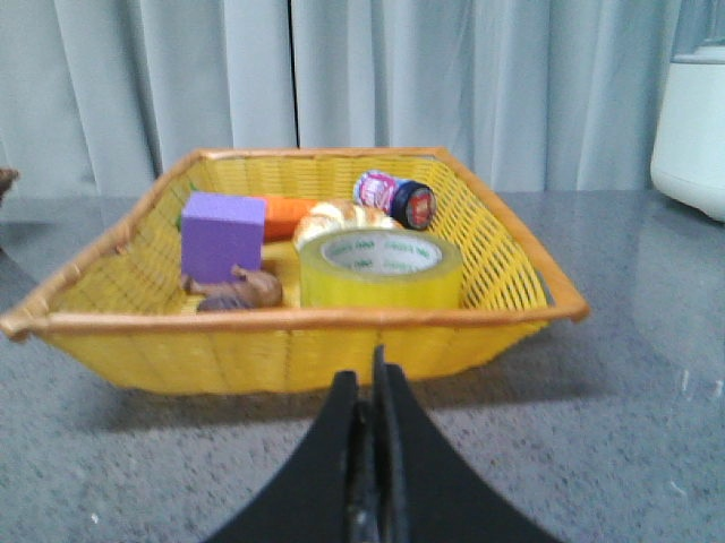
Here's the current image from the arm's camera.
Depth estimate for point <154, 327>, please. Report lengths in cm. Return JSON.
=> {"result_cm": 27.2}
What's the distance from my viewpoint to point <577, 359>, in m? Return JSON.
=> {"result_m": 0.350}
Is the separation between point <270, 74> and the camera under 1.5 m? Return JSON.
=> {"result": true}
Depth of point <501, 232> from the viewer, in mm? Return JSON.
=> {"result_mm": 403}
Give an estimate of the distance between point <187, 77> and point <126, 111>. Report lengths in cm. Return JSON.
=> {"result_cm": 9.2}
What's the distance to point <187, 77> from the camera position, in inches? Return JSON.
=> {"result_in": 28.7}
